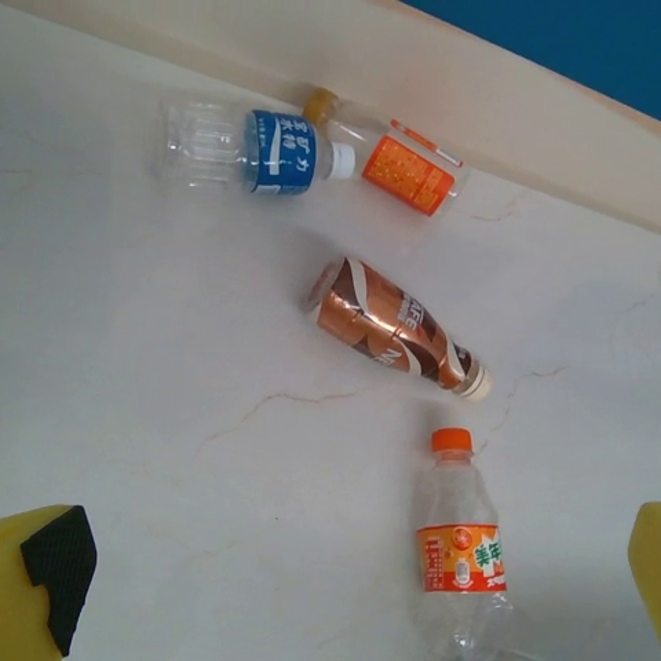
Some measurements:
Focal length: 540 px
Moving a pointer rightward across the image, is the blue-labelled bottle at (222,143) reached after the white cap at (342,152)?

no

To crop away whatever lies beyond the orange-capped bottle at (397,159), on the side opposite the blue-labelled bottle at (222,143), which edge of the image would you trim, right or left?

right

